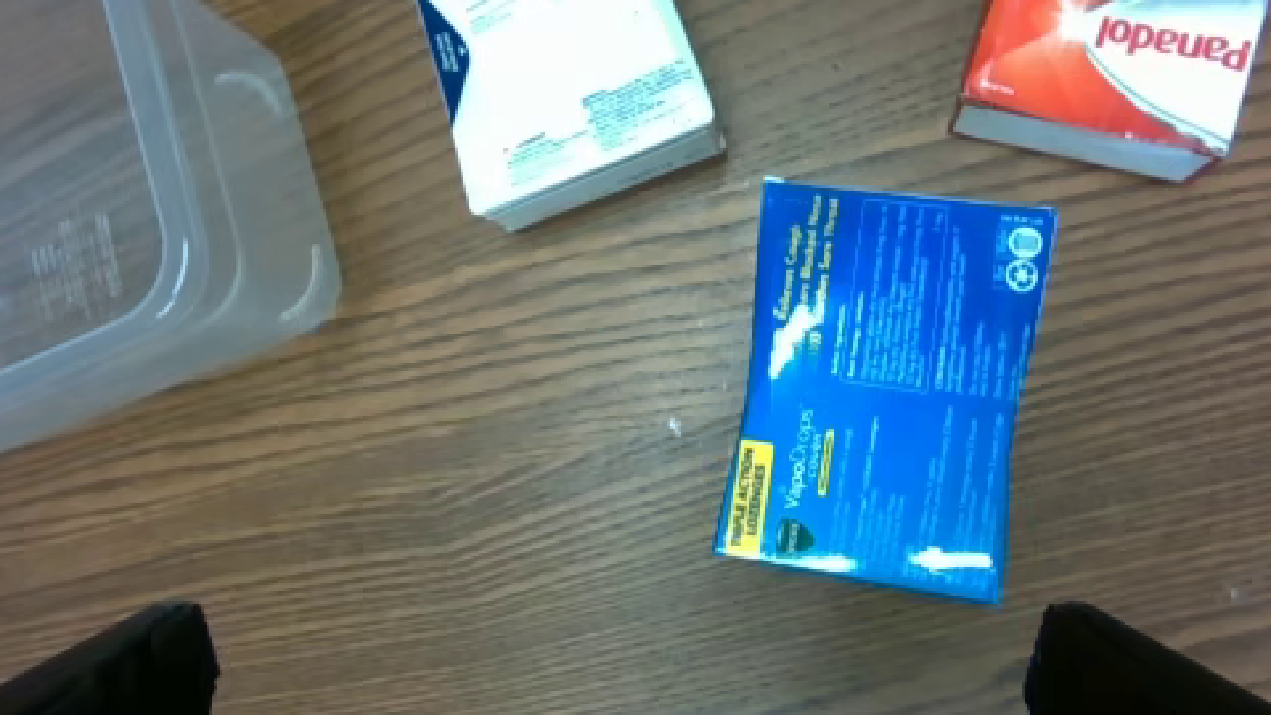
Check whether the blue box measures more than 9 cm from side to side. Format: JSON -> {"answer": false}
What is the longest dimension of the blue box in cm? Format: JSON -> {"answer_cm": 10.8}
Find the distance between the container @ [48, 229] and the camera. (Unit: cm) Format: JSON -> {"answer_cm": 34.5}
